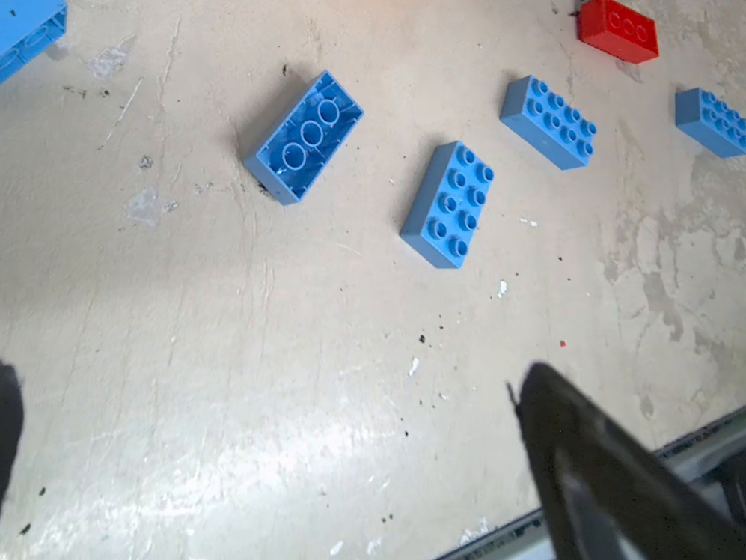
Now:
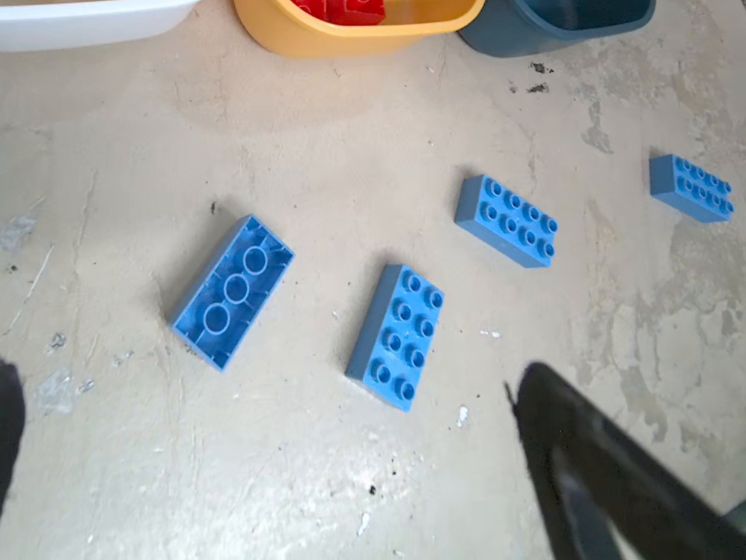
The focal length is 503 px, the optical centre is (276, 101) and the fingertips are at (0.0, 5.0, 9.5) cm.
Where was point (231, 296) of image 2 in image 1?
[307, 139]
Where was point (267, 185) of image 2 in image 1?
[333, 58]
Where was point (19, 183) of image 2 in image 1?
[111, 18]
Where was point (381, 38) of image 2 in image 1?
out of view
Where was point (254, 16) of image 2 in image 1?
out of view
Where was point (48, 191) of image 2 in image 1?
[137, 30]
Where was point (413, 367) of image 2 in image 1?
[466, 230]
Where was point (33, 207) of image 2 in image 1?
[124, 42]
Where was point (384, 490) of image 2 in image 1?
[432, 341]
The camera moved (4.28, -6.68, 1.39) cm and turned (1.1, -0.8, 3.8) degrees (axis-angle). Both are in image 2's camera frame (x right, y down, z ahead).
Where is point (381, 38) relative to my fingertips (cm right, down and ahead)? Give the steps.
Match in image 1: out of view, so can't triangulate
Estimated depth ≈ 26.7 cm
Right of the camera ≈ 5.6 cm
Down from the camera ≈ -3.1 cm
Offset = (right, down, depth) − fingertips = (5.6, -3.1, 26.7) − (0.0, 5.0, 9.5) = (5.6, -8.1, 17.2) cm
Between the fingers? no
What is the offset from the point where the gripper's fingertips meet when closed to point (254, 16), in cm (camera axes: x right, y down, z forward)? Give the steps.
Match in image 1: out of view, so can't triangulate
Estimated depth ≈ 29.1 cm
Right of the camera ≈ -1.3 cm
Down from the camera ≈ -4.6 cm
Offset = (right, down, depth) − fingertips = (-1.3, -4.6, 29.1) − (0.0, 5.0, 9.5) = (-1.3, -9.6, 19.6) cm
Between the fingers? no
